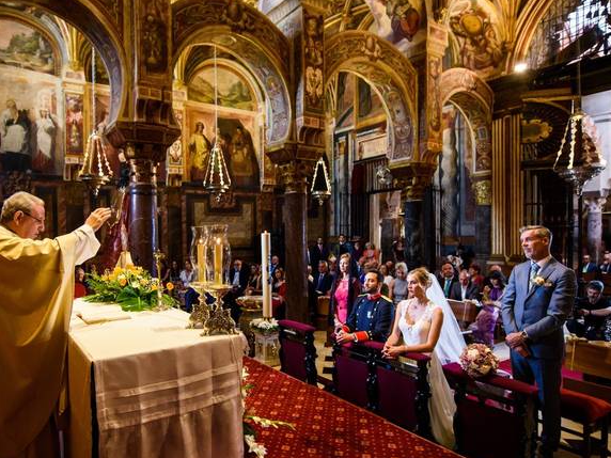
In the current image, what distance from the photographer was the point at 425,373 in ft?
13.7

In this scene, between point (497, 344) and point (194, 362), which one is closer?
point (194, 362)

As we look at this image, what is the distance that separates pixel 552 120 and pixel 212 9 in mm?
10553

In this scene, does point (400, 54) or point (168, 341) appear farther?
point (400, 54)

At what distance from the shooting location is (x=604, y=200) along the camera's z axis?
17934 mm

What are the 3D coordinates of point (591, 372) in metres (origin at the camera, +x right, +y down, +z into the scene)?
(3.52, 1.81, 5.85)

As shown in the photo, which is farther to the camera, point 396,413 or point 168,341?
point 396,413

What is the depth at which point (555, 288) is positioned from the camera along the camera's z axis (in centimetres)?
419

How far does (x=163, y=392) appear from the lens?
2146mm

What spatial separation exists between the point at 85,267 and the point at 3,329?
1105cm

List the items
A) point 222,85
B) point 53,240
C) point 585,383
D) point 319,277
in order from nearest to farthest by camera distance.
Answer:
point 53,240, point 585,383, point 319,277, point 222,85

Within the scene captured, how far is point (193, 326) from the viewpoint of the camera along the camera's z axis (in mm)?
2591

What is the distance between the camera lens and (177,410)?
219 centimetres

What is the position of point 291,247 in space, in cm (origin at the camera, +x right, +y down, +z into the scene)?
(-34, 38, 890)

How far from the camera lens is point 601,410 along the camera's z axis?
4.36 m

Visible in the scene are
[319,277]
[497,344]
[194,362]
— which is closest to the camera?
[194,362]

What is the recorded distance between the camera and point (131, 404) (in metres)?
2.05

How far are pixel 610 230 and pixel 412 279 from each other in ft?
75.4

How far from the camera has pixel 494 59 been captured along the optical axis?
533 inches

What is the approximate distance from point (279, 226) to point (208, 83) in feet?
20.0

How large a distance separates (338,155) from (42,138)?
40.3ft

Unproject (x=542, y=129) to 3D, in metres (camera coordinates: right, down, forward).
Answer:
(6.71, -2.83, 13.61)

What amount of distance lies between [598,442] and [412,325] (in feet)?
7.68
